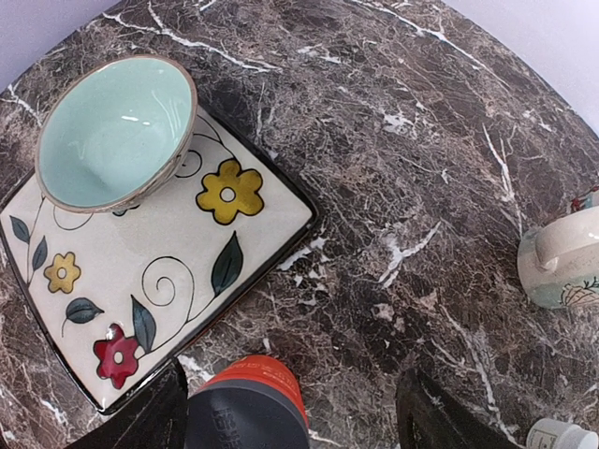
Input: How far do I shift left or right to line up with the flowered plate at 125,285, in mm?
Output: 116 mm to the left or so.
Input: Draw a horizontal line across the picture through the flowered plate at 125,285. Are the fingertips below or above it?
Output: In the picture, the fingertips are below the flowered plate at 125,285.
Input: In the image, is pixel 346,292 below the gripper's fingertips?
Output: No.
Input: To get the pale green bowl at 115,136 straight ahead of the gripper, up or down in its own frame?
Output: The gripper should go up.
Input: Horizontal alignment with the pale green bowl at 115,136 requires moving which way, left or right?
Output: Left.
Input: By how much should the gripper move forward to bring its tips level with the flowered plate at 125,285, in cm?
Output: Roughly 10.1 cm ahead of the tips.
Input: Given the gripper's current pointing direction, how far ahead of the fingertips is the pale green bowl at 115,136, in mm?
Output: 153 mm along the approach axis.
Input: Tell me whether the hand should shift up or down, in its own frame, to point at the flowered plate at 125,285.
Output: The gripper should go down.
